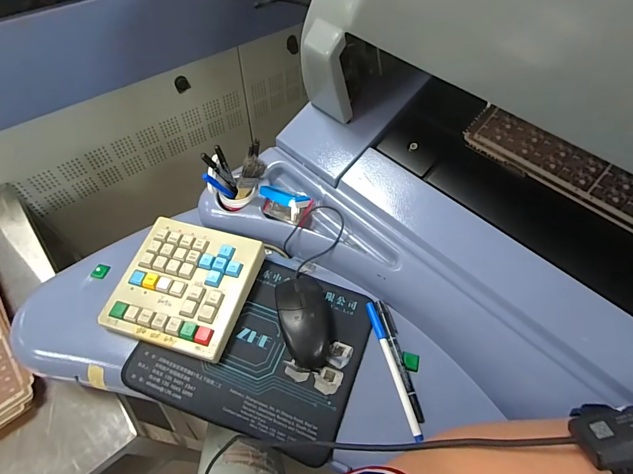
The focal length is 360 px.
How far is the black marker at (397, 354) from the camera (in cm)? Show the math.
Edge pixels: (379, 300), (424, 423)
True size across the line of sight ≈ 15.5 cm
Size in pixels = √((424 - 379)² + (423 - 300)²) = 131 px
Depth = focal length × true size / size in pixels = 360 × 15.5 / 131 = 42.6 cm
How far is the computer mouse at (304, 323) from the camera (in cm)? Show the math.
Edge pixels: (295, 277), (318, 368)
True size across the line of sight ≈ 11.5 cm
Size in pixels = √((318 - 295)² + (368 - 277)²) = 94 px
Depth = focal length × true size / size in pixels = 360 × 11.5 / 94 = 44.0 cm
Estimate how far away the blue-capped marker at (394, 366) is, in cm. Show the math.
Edge pixels: (369, 302), (421, 442)
True size across the line of sight ≈ 17.3 cm
Size in pixels = √((421 - 369)² + (442 - 302)²) = 149 px
Depth = focal length × true size / size in pixels = 360 × 17.3 / 149 = 41.8 cm
